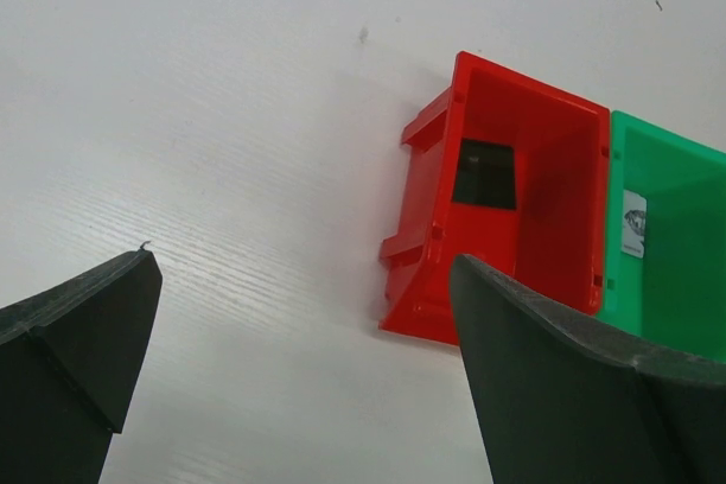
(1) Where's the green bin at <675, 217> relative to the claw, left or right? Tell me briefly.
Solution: Right for the green bin at <675, 217>.
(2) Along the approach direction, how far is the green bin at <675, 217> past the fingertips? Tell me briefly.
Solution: 17.1 centimeters forward.
